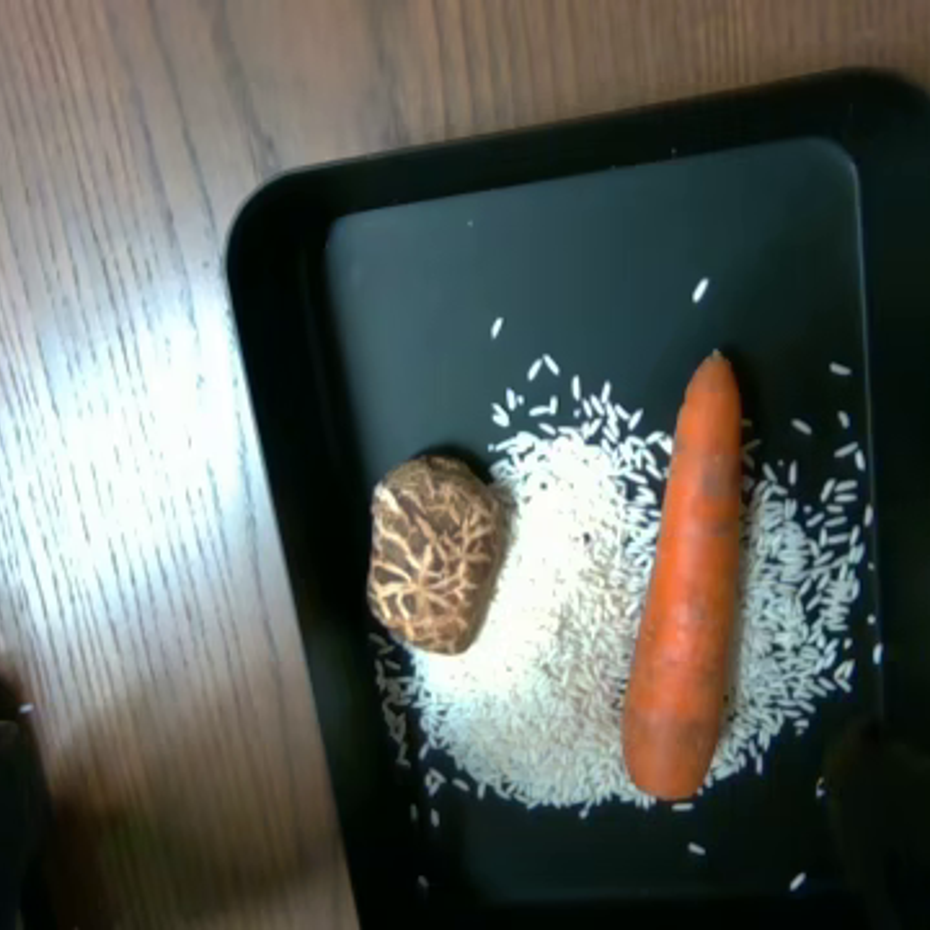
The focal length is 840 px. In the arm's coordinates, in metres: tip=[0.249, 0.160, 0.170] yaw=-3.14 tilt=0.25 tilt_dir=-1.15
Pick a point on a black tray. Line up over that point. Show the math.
Black tray: at (776, 189)
Spot straight below the gripper: (490, 450)
Gap right in the picture ~ 0.079 m
Gap up in the picture ~ 0.079 m
Picture right, in the arm's axes = (cos(yaw), sin(yaw)) = (cos(-3.14), sin(-3.14)) = (-1.000, -0.002)
Picture up, in the arm's axes = (-sin(yaw), cos(yaw)) = (0.002, -1.000)
Move = gap right * picture right + gap up * picture up = 0.079 * (-1.000, -0.002) + 0.079 * (0.002, -1.000) = (-0.079, -0.079) m
Target = tip + move = (0.249, 0.160) + (-0.079, -0.079) = (0.170, 0.081) m
Length of the move = sqrt((-0.079)**2 + (-0.079)**2) = 0.112 m
Lined up already (within 0.02 m)? 0.112 >= 0.02, so no
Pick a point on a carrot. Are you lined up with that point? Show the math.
Carrot: at (678, 670)
Spot straight below the gripper: (490, 450)
Gap right in the picture ~ 0.059 m
Gap up in the picture ~ -0.060 m
Picture right, in the arm's axes = (cos(yaw), sin(yaw)) = (cos(-3.14), sin(-3.14)) = (-1.000, -0.002)
Picture up, in the arm's axes = (-sin(yaw), cos(yaw)) = (0.002, -1.000)
Move = gap right * picture right + gap up * picture up = 0.059 * (-1.000, -0.002) + (-0.060) * (0.002, -1.000) = (-0.059, 0.060) m
Target = tip + move = (0.249, 0.160) + (-0.059, 0.060) = (0.190, 0.220) m
Length of the move = sqrt((-0.059)**2 + 0.060**2) = 0.084 m
Lined up (within 0.02 m)? 0.084 >= 0.02, so no
